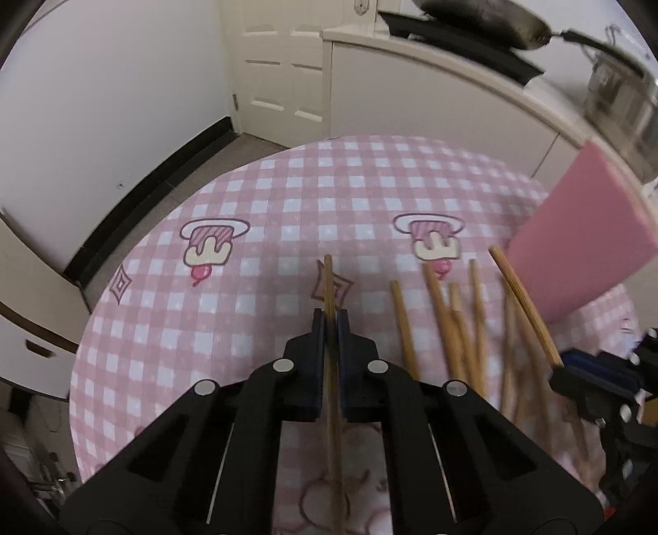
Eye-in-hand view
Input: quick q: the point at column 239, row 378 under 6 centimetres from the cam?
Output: no
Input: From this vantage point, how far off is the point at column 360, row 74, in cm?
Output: 31.6 centimetres
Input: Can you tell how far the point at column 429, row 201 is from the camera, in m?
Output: 0.188 metres
